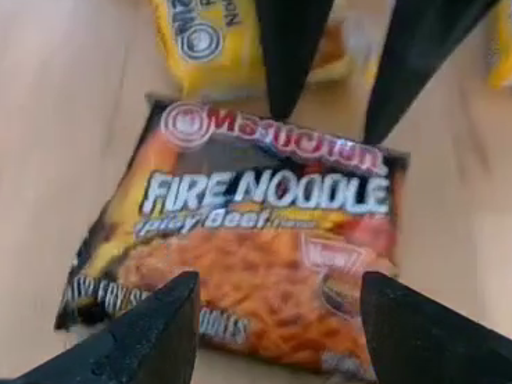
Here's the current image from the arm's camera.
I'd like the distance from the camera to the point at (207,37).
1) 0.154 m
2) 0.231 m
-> 2) 0.231 m
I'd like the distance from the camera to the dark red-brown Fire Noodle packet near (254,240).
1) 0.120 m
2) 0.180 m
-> 2) 0.180 m
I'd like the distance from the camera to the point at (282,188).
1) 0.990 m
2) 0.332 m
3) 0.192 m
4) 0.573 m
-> 3) 0.192 m
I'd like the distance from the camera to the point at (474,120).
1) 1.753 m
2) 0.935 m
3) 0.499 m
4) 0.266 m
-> 4) 0.266 m
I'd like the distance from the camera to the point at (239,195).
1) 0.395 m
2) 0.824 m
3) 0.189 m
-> 3) 0.189 m
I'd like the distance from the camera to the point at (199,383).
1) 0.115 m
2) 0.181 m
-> 2) 0.181 m
